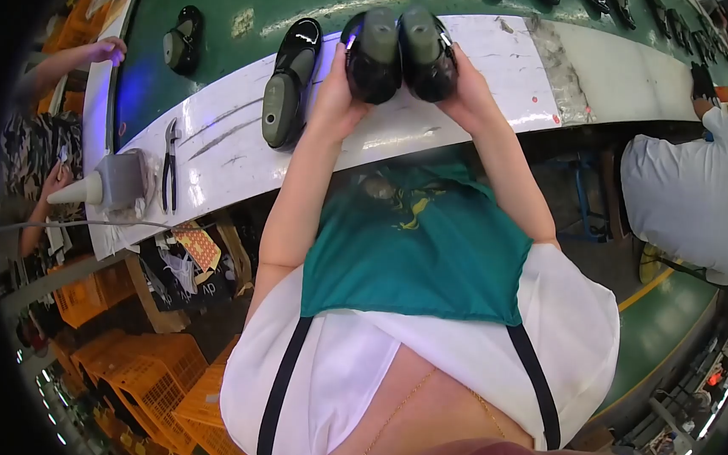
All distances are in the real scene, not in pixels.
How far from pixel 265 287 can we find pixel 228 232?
0.449 metres

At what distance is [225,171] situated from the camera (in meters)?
0.419

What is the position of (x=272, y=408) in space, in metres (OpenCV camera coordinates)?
(-0.081, 0.150, 0.169)

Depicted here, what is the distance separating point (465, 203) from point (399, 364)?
10.65 inches

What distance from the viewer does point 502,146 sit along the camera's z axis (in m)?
0.282

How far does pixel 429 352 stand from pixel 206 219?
61.7 centimetres

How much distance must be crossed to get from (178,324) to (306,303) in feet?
2.859

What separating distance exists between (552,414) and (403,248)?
0.237 m

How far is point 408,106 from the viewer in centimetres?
39.8

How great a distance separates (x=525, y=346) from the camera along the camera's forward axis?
0.539ft

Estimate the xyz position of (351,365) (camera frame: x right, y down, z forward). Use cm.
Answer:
(-1.2, 10.7, 18.2)

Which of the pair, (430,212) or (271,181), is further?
(271,181)

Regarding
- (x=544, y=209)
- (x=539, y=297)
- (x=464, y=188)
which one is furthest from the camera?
(x=464, y=188)

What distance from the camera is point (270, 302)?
11.05 inches

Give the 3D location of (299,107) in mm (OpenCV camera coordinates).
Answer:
(-97, -172, 340)

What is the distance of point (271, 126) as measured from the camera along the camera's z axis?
31.2 cm

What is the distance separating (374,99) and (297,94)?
0.130m

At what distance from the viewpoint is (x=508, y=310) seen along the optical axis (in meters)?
0.196

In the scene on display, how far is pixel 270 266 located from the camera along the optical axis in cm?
34.8

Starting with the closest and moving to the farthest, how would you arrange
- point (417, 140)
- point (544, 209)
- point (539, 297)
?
point (539, 297) < point (544, 209) < point (417, 140)

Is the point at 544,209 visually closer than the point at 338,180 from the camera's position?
Yes

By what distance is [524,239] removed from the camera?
0.268m

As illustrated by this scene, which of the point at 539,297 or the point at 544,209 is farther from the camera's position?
the point at 544,209
